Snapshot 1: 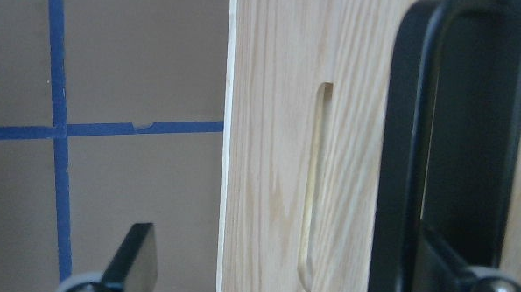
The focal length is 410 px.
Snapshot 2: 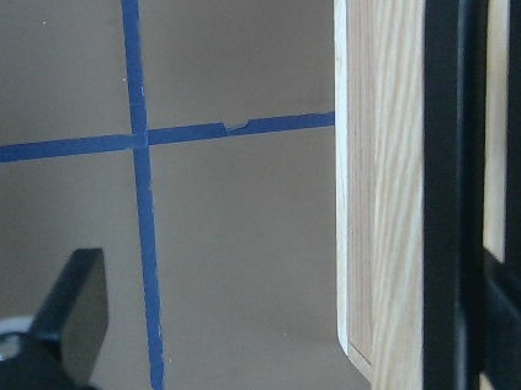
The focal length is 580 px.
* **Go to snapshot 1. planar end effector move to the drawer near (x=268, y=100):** 0.0 cm left, 3.6 cm up
